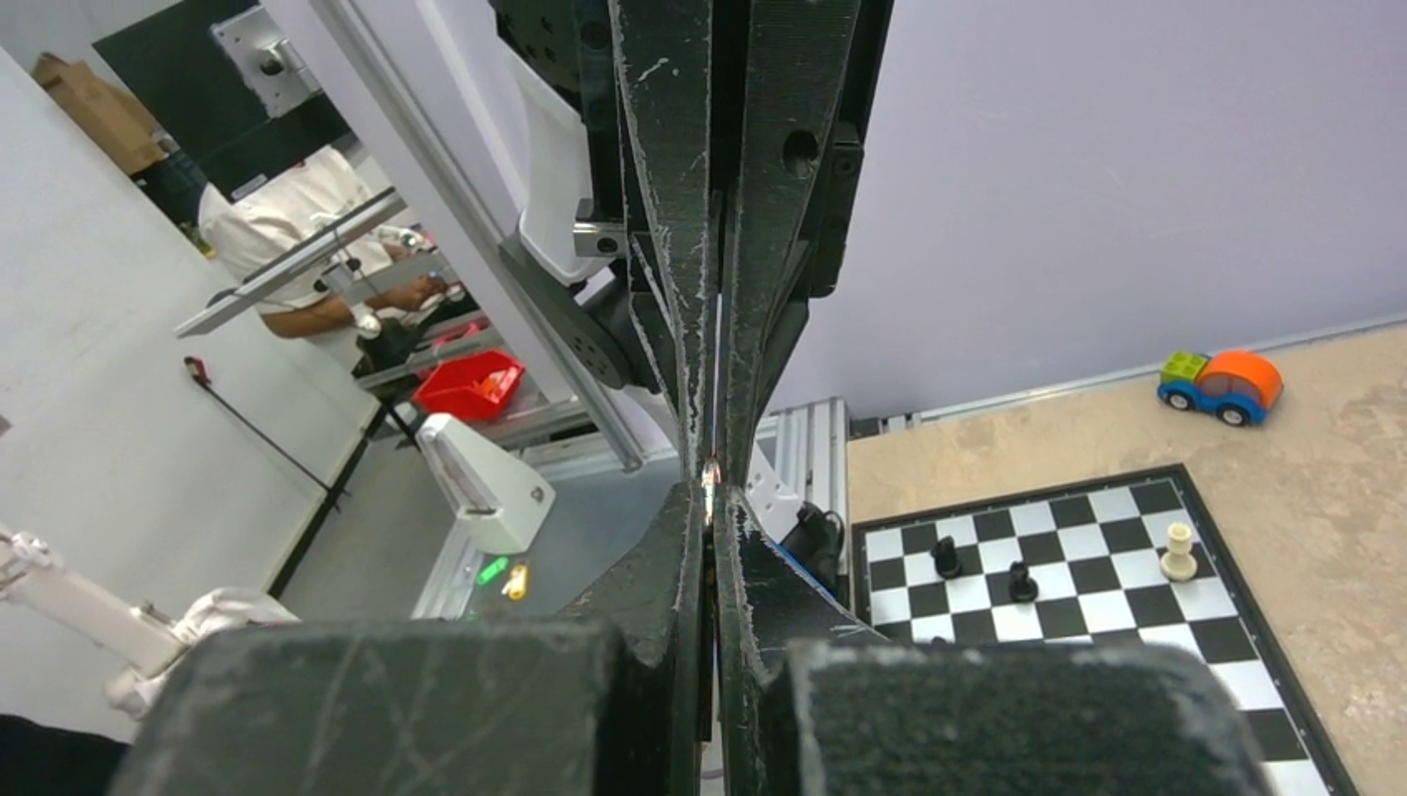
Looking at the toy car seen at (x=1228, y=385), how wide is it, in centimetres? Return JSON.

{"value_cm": 6.4}

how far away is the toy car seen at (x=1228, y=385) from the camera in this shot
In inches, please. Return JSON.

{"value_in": 26.9}

